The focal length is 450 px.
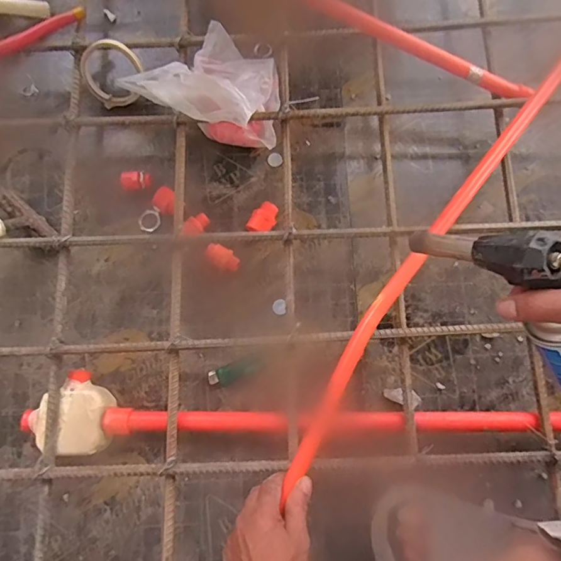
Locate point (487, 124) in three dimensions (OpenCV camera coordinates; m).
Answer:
(0.324, -0.244, 0.699)

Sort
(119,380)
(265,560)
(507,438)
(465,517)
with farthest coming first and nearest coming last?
(119,380) > (507,438) > (465,517) > (265,560)

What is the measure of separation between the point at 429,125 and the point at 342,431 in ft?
1.576

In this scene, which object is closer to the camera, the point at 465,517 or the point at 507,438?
the point at 465,517

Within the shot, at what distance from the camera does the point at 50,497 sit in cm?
58.6

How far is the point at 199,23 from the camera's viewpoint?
0.739 metres

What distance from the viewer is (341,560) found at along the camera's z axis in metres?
0.583

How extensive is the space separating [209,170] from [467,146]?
0.402 metres

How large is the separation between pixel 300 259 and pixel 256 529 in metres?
0.355

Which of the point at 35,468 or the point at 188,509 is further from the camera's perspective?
the point at 188,509

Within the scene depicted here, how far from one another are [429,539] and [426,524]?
14 millimetres

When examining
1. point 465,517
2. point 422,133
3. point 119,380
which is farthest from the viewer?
point 422,133

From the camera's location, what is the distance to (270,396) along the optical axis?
24.77 inches

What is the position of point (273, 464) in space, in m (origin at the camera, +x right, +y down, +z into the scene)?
(-0.009, 0.224, 0.542)

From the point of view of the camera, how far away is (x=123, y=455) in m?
0.607

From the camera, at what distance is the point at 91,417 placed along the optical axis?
1.879ft

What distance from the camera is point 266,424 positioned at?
598mm

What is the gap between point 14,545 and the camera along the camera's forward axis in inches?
22.92

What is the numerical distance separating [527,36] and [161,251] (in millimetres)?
722

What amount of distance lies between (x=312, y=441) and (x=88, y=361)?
335 mm

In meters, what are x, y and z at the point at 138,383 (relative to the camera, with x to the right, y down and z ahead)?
(-0.200, 0.144, 0.627)

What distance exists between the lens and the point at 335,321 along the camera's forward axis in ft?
2.090
